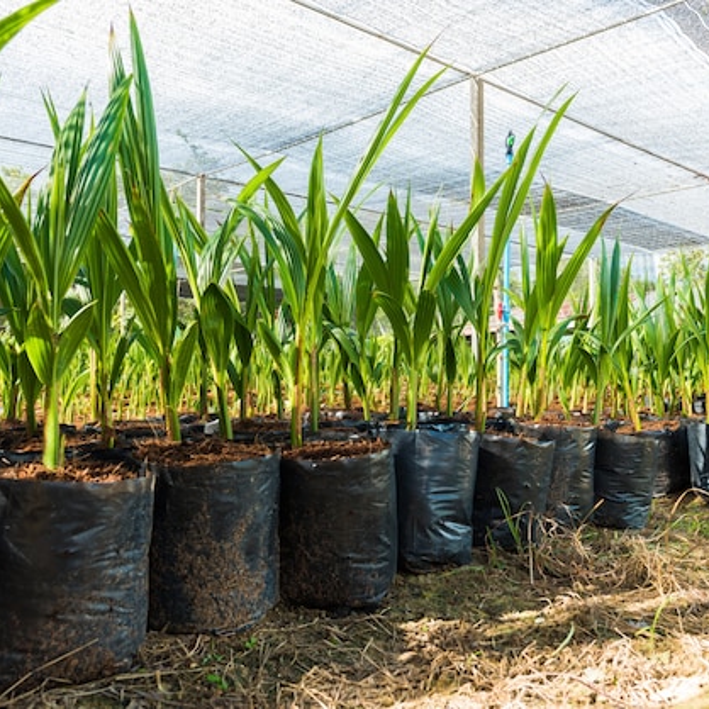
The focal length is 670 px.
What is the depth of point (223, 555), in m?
0.978
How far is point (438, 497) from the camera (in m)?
1.310
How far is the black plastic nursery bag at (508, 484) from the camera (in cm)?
144.5
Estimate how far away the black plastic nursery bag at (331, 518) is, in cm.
111.0
